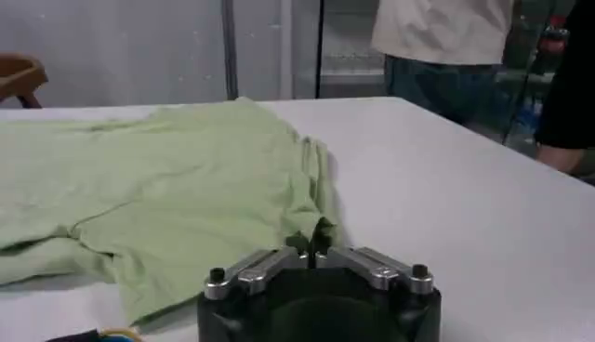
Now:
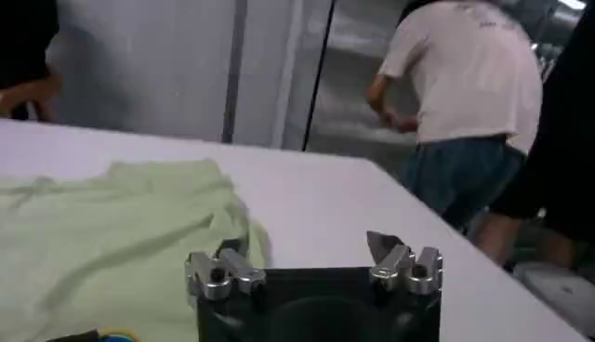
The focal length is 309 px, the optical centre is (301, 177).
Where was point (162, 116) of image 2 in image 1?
[160, 87]
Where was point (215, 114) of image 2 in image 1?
[215, 78]
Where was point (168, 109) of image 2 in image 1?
[165, 78]
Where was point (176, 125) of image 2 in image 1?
[176, 96]
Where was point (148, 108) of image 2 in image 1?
[144, 80]
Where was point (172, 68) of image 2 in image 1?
[162, 32]
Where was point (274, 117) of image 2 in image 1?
[279, 74]
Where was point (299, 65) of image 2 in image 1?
[300, 6]
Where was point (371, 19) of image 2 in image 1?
out of view
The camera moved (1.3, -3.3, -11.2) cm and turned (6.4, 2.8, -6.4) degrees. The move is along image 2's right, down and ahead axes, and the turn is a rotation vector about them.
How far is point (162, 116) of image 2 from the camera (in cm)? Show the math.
Match in image 1: (160, 87)
Lens distortion: small
With the camera's turn undone = (160, 87) rotated by (-6.4, -2.8, 6.4) degrees = (155, 106)
Parallax in y = 106 − 116 = -10 px
Pixels from centre = 106 − 177 = -71 px
Depth = (focal length × move down − pixels from centre × move ahead) ÷ parallax = (309 × (-3.3) − (-71) × (-11.2)) ÷ (-10) = (-1019.7 − 795.2) ÷ (-10) = -1814.9 ÷ (-10) = 181.5 cm
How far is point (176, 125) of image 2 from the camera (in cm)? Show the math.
Match in image 1: (176, 96)
Lens distortion: small
With the camera's turn undone = (176, 96) rotated by (-6.4, -2.8, 6.4) degrees = (169, 117)
Parallax in y = 117 − 125 = -8 px, too small to triangulate
Estimated depth ≈ 185.9 cm
